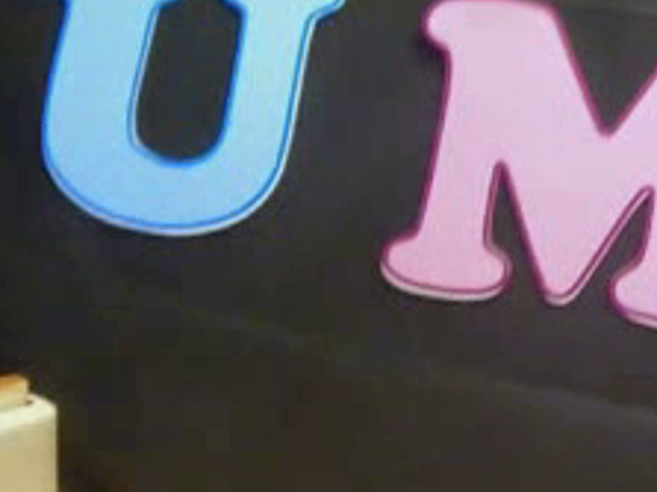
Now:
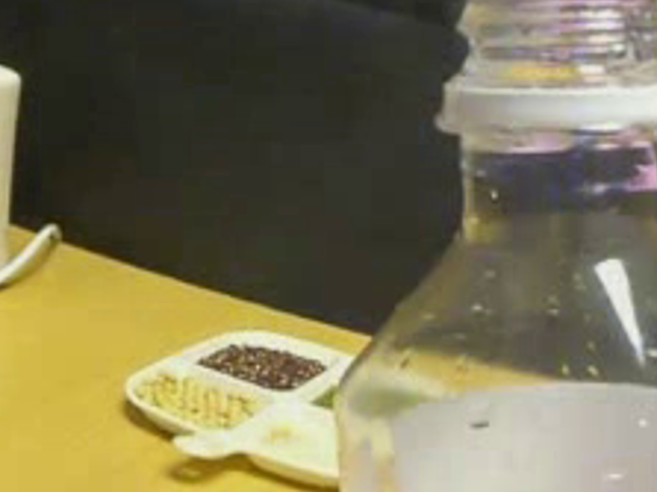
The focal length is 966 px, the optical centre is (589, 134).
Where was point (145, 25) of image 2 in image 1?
[157, 345]
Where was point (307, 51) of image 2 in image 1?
[292, 372]
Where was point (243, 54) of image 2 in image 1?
[239, 373]
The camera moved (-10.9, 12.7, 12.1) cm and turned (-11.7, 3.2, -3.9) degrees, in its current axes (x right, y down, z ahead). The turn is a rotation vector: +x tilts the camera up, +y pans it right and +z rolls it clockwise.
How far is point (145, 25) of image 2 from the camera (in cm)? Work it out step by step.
In image 1: (157, 345)
Lens distortion: too large to triangulate
Estimated depth: about 70.4 cm
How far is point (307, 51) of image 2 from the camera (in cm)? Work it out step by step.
In image 1: (292, 372)
Lens distortion: too large to triangulate
Estimated depth: about 69.9 cm
